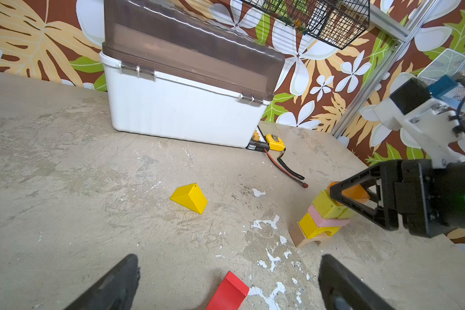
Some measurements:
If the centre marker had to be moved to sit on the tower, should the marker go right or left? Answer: right
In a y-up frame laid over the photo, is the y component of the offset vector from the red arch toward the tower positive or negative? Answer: positive
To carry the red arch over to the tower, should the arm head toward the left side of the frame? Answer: no
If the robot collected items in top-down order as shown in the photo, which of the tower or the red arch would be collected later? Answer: the red arch
